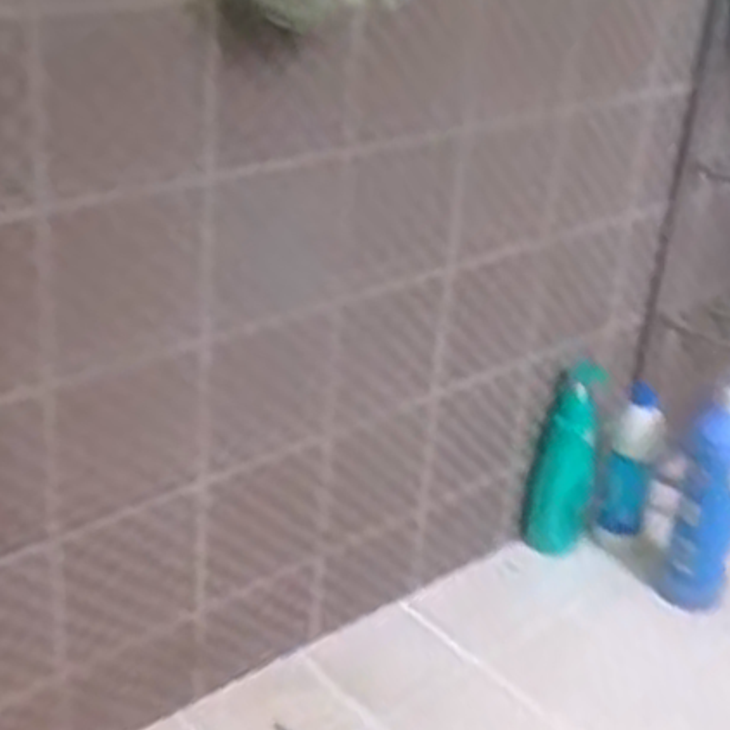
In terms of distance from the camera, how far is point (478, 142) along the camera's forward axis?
1.140m

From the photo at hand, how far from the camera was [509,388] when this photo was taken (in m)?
1.376

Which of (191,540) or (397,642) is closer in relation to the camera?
(191,540)

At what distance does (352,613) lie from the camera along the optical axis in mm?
1364

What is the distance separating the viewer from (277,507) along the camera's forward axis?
1199mm

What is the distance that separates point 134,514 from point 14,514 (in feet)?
0.390

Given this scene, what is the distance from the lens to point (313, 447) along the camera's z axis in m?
1.202

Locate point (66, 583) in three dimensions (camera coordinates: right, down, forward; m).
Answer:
(-0.258, 0.189, 1.063)

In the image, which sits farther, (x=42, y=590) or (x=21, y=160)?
(x=42, y=590)

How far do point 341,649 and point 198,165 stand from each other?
1.976 ft

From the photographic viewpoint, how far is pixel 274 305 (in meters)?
1.080

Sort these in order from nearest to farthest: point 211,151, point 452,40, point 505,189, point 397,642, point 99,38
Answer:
1. point 99,38
2. point 211,151
3. point 452,40
4. point 505,189
5. point 397,642

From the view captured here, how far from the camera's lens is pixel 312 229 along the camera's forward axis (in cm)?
106.8

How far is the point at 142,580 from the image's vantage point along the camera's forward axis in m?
1.119

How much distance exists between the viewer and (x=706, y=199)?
1.464m

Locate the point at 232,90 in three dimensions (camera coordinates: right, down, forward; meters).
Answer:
(-0.105, -0.218, 0.953)

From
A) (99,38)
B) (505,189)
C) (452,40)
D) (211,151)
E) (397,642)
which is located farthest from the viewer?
(397,642)

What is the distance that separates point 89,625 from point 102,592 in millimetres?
32

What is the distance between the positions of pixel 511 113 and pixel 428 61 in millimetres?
130

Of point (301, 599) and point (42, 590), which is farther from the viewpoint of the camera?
point (301, 599)

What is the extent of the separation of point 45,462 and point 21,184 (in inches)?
9.49

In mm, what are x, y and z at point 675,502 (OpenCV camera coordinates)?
(367, 162, 1431)

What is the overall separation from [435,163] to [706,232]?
0.522m
